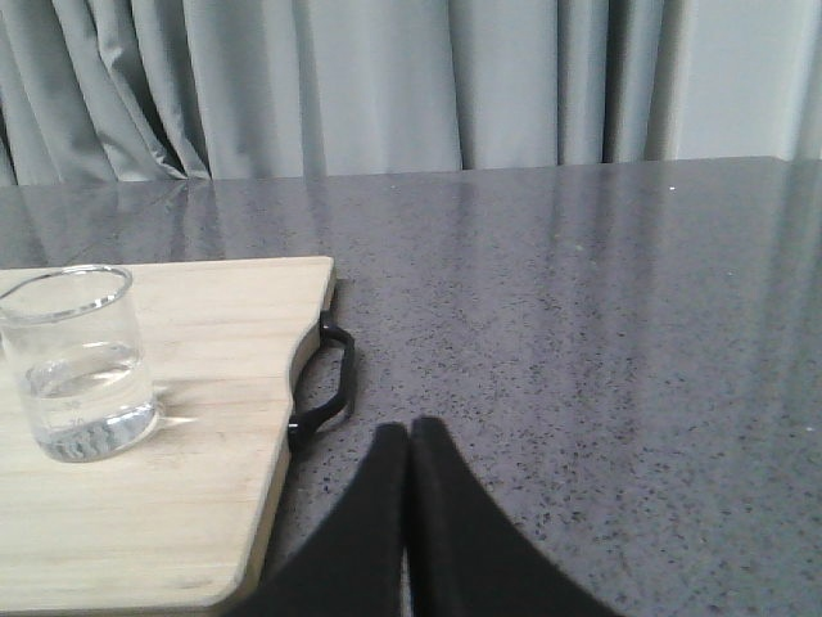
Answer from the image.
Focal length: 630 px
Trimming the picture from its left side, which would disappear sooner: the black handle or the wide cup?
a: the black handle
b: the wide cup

b

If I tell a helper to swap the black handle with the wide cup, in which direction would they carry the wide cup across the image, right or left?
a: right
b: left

a

